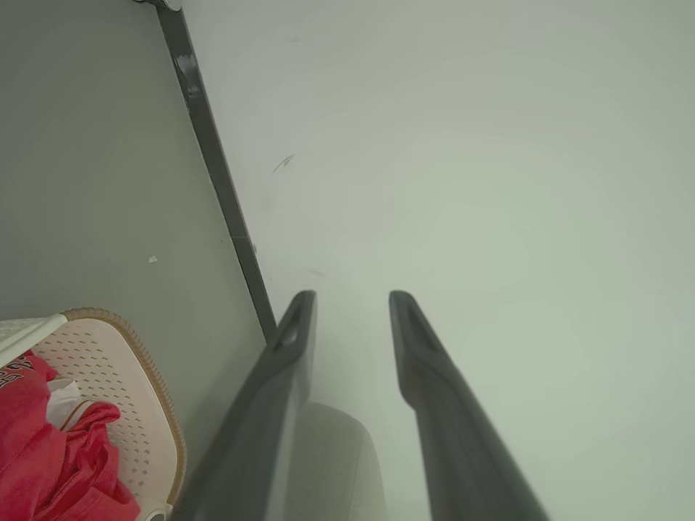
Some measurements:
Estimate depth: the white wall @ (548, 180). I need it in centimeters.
approximately 66.0 cm

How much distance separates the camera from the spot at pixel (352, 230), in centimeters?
approximately 80.1 cm

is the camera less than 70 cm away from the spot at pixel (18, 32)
yes

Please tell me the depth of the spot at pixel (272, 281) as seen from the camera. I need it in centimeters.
approximately 91.8 cm

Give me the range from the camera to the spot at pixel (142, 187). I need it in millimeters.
approximately 617 mm

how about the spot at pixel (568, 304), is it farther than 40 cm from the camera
yes

